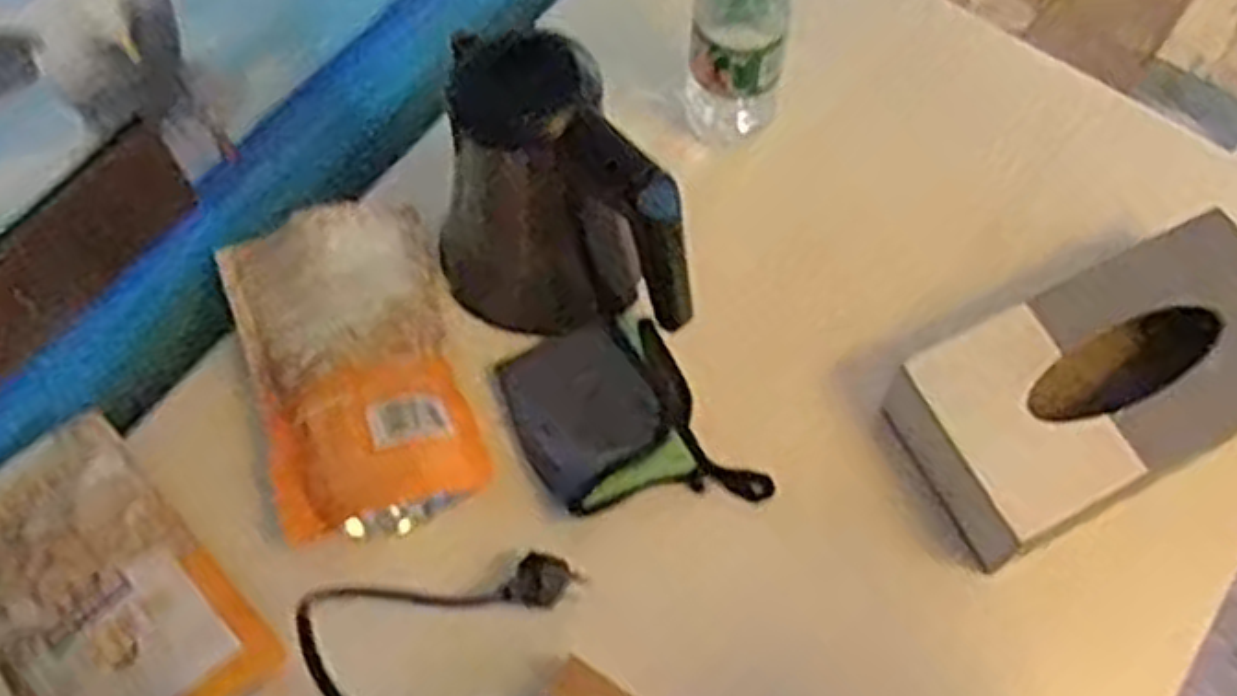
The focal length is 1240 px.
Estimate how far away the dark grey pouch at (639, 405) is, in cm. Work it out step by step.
Edge pixels: (494, 369), (775, 492)
True span ≈ 19.1 cm
Span in pixels = √((775 - 494)² + (492 - 369)²) = 307 px
Distance = focal length × true span / span in pixels = 1240 × 19.1 / 307 = 77.1 cm
